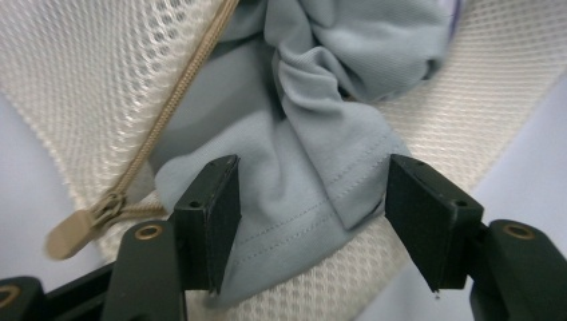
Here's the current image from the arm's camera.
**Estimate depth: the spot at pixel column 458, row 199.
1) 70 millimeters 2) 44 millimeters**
1

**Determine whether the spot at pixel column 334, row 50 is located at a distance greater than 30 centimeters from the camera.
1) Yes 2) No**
2

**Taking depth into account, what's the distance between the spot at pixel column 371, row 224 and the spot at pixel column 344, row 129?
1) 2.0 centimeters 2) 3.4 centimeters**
2

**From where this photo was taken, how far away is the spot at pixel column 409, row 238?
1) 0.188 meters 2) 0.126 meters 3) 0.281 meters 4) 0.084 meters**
4

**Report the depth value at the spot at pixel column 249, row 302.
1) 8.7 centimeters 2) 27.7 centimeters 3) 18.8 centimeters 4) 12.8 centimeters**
1

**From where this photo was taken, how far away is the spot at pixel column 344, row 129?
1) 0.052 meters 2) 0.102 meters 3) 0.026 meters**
2

